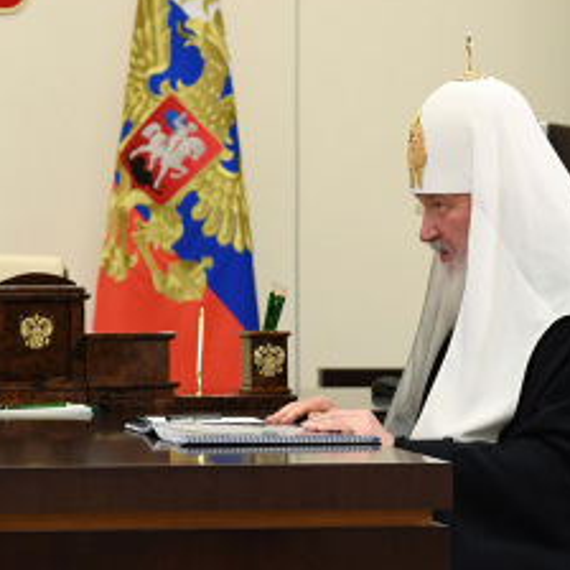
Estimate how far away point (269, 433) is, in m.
2.223
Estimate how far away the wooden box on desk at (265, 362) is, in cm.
342.0
